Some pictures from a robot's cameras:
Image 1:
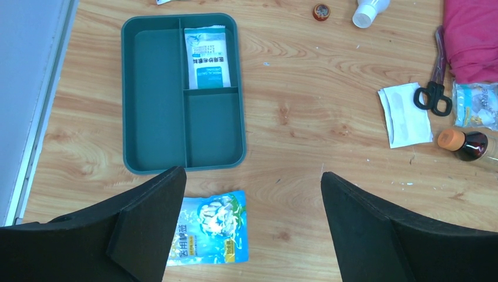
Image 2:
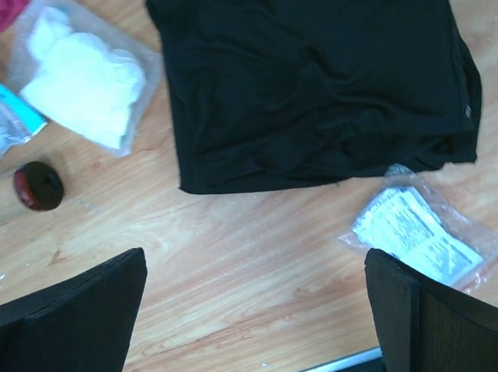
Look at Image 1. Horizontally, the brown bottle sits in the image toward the right.
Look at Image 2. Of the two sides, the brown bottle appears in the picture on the left.
